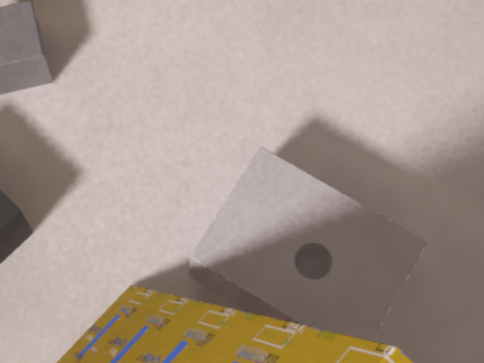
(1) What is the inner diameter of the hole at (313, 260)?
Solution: Roughly 1.7 cm.
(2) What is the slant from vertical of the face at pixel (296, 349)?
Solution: Roughly 22°.
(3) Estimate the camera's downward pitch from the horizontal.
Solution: Roughly 71°.
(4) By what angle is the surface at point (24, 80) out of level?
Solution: Roughly 90°.
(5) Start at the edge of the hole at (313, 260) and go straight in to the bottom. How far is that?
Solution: Roughly 1.0 cm.
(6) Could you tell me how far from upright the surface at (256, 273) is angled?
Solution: Roughly 90°.
